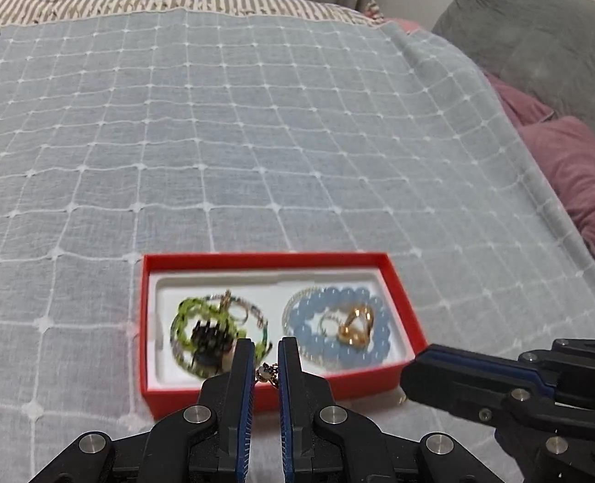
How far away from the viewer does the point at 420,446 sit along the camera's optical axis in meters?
0.065

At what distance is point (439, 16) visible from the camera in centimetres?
130.9

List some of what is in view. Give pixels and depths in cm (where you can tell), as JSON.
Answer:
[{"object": "grey cushion", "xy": [546, 48]}, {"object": "green bead bracelet", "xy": [183, 328]}, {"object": "red box", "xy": [362, 383], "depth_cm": 19.7}, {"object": "small gold earring", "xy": [266, 374]}, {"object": "grey-blue checked cover", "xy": [225, 130], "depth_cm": 46.0}, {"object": "blue bead bracelet", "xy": [312, 314]}]

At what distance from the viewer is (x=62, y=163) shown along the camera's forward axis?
32.8cm

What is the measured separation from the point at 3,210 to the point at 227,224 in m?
0.252

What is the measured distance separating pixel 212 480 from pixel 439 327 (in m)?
0.274

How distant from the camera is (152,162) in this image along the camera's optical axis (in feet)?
1.198

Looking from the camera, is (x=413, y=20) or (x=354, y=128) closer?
(x=354, y=128)

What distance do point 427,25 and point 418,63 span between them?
3.634 feet

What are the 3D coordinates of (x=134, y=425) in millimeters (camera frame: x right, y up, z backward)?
(-100, -116, -170)

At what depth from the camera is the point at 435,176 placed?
49.9 centimetres

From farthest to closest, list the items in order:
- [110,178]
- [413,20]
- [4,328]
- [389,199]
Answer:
[413,20], [389,199], [110,178], [4,328]

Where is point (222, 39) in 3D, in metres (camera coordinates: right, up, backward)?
(-0.152, 0.437, -0.619)

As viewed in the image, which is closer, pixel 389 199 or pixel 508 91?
pixel 389 199

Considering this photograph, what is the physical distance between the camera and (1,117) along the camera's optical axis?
0.384 meters

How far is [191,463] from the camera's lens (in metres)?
0.062

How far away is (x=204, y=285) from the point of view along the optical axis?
0.702 feet

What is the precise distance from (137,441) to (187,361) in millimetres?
114
